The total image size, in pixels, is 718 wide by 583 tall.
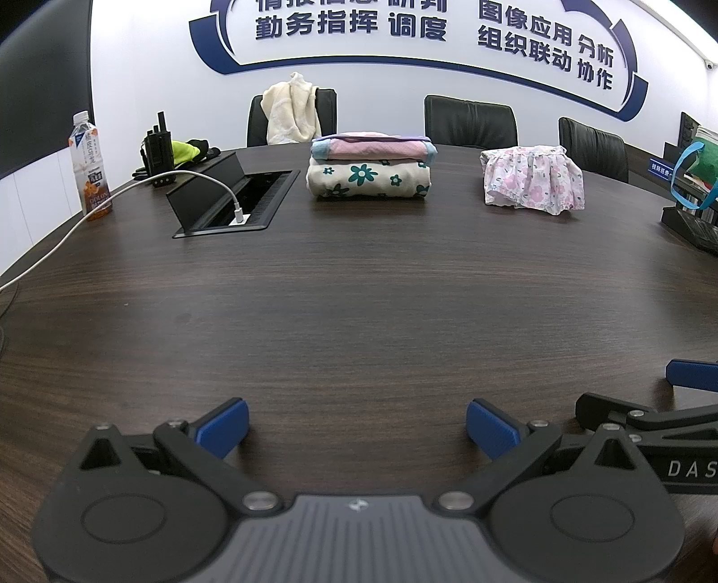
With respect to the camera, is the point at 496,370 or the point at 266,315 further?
the point at 266,315

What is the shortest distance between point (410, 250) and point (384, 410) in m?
0.180

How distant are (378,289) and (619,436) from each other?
193 millimetres

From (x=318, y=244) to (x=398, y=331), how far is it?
0.457 ft

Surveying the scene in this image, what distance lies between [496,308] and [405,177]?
24.2 cm

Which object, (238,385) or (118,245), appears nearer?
(238,385)

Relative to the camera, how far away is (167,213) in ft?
1.350

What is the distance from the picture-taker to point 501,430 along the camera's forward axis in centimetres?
10.8

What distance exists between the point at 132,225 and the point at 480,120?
1.596 m

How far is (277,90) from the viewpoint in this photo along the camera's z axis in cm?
138.9

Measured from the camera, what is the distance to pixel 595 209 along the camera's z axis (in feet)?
1.602

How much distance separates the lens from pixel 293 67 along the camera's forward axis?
184.7cm

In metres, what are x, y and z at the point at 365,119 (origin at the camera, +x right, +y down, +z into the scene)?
(0.051, -1.518, 2.129)

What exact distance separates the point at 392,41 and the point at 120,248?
2.470 m

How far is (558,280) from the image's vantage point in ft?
0.861

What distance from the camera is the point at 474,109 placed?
1332 millimetres

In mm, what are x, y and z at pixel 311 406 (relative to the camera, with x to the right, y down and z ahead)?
(-24, 40, 159)

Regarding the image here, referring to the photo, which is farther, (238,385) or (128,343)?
(128,343)

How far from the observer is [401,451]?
14.0 centimetres

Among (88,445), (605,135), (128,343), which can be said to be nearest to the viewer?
(88,445)

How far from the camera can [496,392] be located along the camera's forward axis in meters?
0.165

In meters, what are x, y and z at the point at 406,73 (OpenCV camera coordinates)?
(0.349, -1.839, 1.900)

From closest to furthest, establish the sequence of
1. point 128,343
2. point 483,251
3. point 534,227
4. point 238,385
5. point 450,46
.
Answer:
point 238,385 → point 128,343 → point 483,251 → point 534,227 → point 450,46
